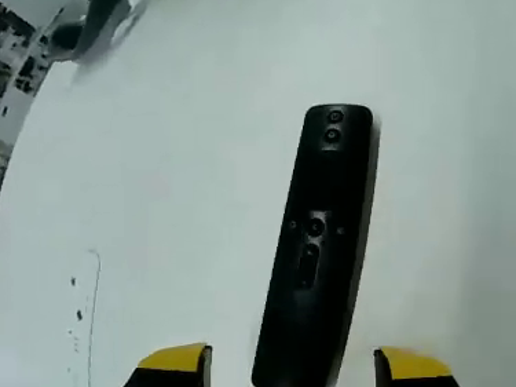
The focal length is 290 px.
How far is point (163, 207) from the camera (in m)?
0.194
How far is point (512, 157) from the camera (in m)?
0.124
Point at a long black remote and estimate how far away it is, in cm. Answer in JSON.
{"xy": [306, 317], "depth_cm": 12.5}
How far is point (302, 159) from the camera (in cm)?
14.8
